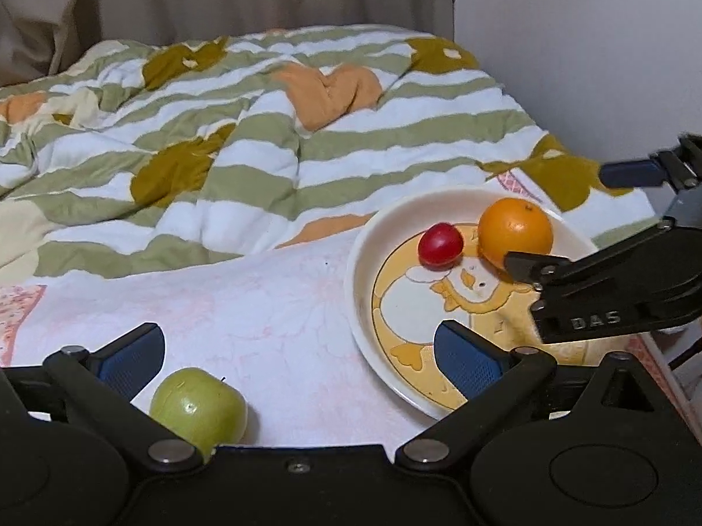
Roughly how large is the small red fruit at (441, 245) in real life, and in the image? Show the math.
Real span ≈ 3.5 cm
Endpoints: (441, 222), (441, 270)
Span in the image = 270 - 222 = 48 px
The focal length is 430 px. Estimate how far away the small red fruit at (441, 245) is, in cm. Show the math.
Depth = focal length * real span / span in the image = 430 * 3.5 / 48 = 31.4 cm
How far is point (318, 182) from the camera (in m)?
0.696
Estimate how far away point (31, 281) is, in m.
0.561
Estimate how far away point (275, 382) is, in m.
0.260
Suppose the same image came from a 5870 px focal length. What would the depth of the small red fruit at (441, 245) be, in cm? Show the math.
Depth = focal length * real span / span in the image = 5870 * 3.5 / 48 = 428.0 cm
